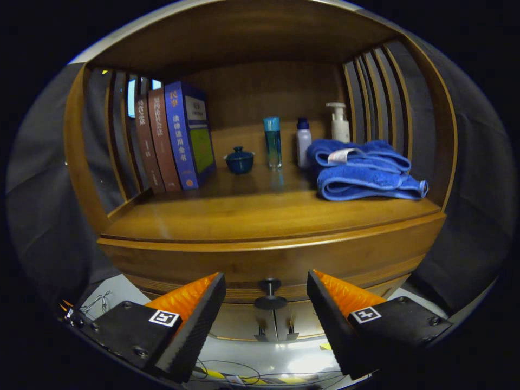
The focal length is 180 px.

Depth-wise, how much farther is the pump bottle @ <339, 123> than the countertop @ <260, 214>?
5.4in.
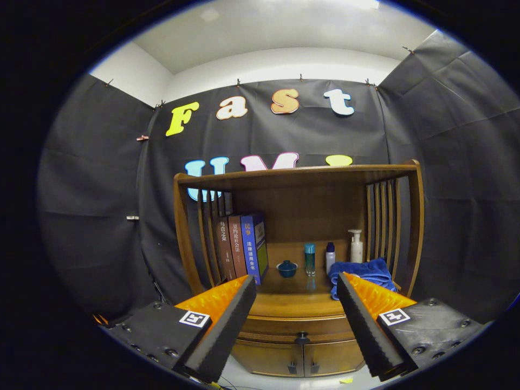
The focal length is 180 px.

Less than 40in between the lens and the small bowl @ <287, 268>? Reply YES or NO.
YES.
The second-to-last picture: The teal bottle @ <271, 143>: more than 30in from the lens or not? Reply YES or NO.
NO.
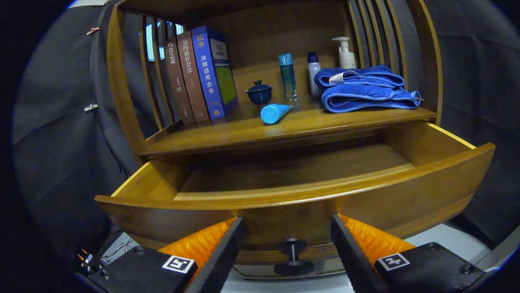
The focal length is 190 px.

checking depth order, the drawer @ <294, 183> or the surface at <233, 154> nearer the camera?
The drawer @ <294, 183>.
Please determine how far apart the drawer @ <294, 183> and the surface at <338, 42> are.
16.8in.
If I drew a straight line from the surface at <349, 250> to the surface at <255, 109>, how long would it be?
15.5in.
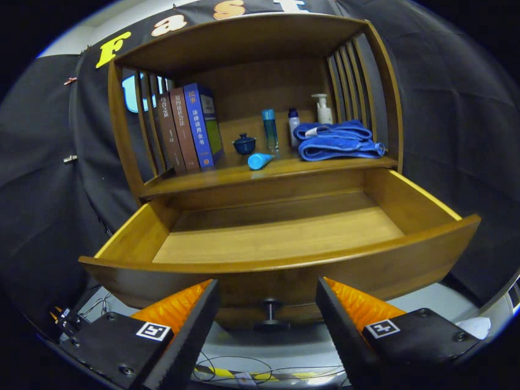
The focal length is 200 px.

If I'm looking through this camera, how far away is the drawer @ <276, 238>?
13.8in.
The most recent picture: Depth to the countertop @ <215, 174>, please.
16.2in.
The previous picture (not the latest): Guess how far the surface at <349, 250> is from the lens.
3.2in.
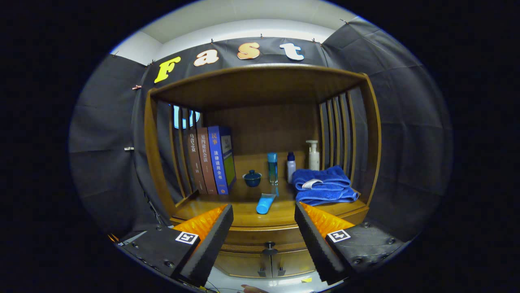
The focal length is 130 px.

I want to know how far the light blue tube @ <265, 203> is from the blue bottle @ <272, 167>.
7.8in.
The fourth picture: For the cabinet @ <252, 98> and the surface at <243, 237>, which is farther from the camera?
The cabinet @ <252, 98>.
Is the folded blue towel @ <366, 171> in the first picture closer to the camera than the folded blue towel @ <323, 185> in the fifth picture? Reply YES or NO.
YES.
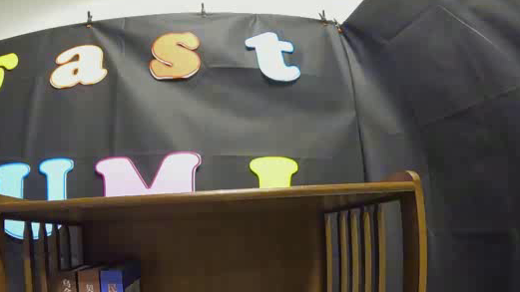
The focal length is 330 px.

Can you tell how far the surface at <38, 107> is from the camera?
39.9in.
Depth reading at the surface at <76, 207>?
12.6in.
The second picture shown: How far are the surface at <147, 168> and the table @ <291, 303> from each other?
52.3in.
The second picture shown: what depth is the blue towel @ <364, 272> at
14.2in.
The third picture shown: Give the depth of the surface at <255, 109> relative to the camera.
17.1in.
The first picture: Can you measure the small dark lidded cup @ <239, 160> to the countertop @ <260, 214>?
7.8in.
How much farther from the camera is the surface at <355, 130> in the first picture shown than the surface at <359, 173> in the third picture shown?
4.1in.
